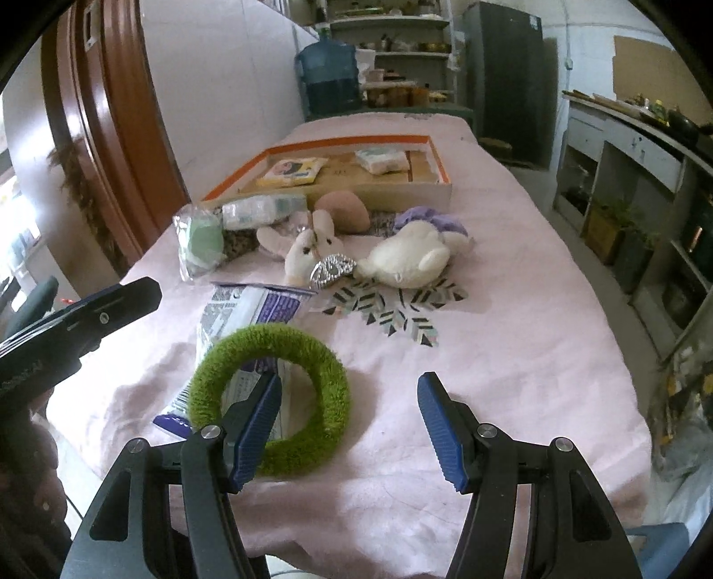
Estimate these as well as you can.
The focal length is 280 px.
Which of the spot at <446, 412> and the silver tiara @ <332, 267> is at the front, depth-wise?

The spot at <446, 412>

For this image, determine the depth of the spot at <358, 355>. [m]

About 0.160 m

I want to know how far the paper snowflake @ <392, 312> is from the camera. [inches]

About 7.1 in

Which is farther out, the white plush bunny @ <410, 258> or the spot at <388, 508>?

The white plush bunny @ <410, 258>

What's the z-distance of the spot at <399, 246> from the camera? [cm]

About 17.2 cm

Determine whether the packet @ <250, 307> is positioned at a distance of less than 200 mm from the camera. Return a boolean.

True

